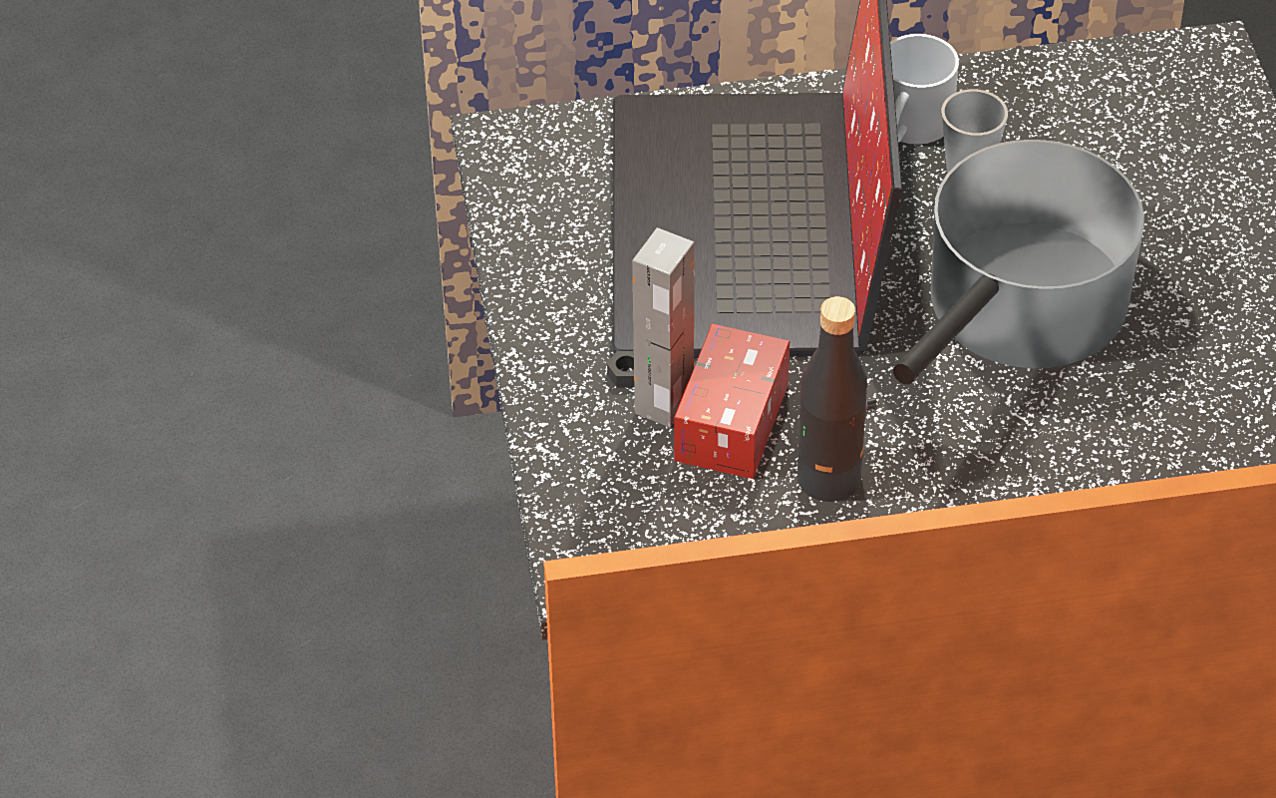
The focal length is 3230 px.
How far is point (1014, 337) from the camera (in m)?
3.08
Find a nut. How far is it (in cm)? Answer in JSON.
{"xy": [620, 375], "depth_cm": 308.8}
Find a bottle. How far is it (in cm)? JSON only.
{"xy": [832, 409], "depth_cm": 290.7}
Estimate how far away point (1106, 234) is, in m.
3.19
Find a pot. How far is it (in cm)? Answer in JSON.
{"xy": [1035, 242], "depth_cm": 321.6}
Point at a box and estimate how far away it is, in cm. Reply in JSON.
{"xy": [663, 324], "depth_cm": 296.2}
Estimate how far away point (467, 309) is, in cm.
387.3
